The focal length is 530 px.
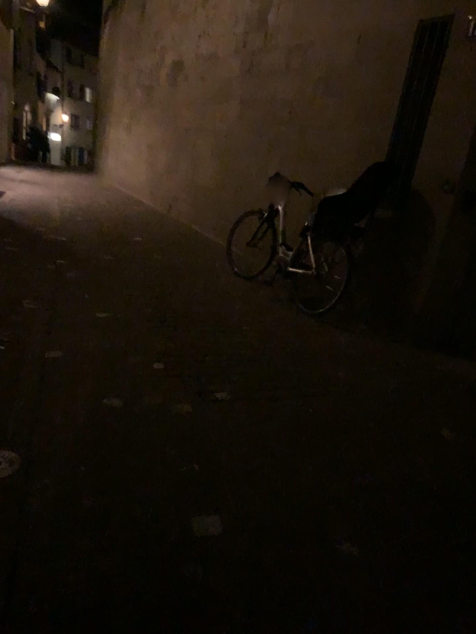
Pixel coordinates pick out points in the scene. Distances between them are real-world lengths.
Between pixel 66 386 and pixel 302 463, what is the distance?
1309mm

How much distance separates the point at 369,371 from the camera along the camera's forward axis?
11.3 feet

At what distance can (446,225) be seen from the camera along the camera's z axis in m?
3.78

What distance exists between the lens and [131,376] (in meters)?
3.02

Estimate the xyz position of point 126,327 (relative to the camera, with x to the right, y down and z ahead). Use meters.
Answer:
(-0.78, 0.12, 3.72)

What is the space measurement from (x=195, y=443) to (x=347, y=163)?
3.27m

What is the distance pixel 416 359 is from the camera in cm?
375

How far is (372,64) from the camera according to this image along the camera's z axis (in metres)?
4.42

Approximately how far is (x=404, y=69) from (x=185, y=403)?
3246 mm

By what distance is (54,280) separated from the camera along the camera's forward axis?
4.54 m

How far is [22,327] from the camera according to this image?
138 inches

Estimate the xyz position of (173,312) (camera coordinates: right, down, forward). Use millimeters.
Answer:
(-496, 16, 4121)

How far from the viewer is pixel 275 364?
340 cm

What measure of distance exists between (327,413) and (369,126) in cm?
282

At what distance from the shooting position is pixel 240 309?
14.2 feet

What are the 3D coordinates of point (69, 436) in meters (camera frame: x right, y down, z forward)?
(-0.75, 0.57, 2.38)
